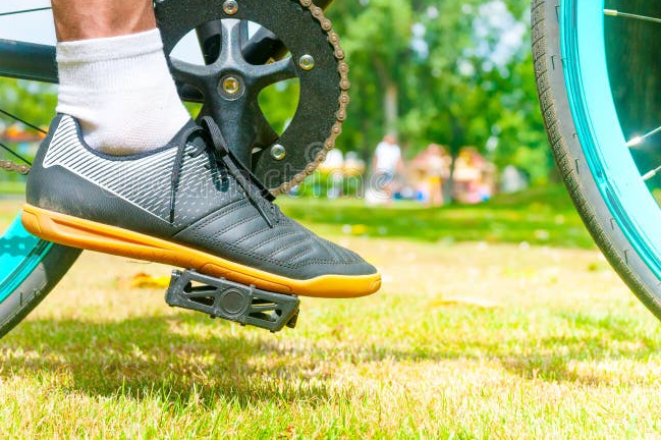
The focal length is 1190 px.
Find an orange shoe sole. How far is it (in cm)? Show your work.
Location: (183, 257)
Opposite edges: (21, 220), (376, 290)
Apparent span = √((376 − 21)² + (290 − 220)²) = 362 px
True span ≈ 27.6 cm
Distance = focal length × true span ÷ apparent span = 1190 × 27.6 ÷ 362 = 90.7 cm
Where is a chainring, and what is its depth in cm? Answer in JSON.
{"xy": [251, 78], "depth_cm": 97.3}
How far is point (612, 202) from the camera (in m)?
0.95
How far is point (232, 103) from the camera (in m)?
0.97
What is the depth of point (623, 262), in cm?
93.8
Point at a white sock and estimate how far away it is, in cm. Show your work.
Location: (120, 92)
Opposite edges: (62, 42), (173, 136)
Apparent span = √((173 − 62)² + (136 − 42)²) = 145 px
True span ≈ 11.3 cm
Distance = focal length × true span ÷ apparent span = 1190 × 11.3 ÷ 145 = 92.7 cm
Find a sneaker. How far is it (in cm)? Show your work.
Location: (183, 212)
Opposite edges: (34, 166), (379, 276)
Apparent span = √((379 − 34)² + (276 − 166)²) = 362 px
True span ≈ 27.8 cm
Distance = focal length × true span ÷ apparent span = 1190 × 27.8 ÷ 362 = 91.4 cm
